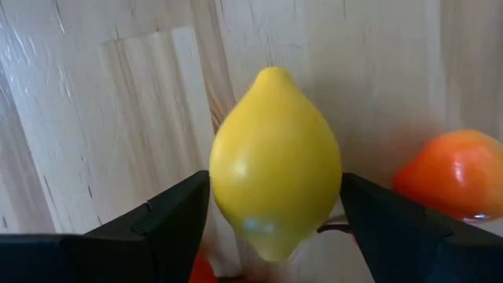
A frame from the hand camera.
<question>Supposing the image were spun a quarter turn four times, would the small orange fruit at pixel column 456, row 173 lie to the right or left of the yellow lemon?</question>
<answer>Right</answer>
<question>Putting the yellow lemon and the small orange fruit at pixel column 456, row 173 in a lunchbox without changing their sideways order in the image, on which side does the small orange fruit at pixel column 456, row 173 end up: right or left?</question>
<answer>Right</answer>
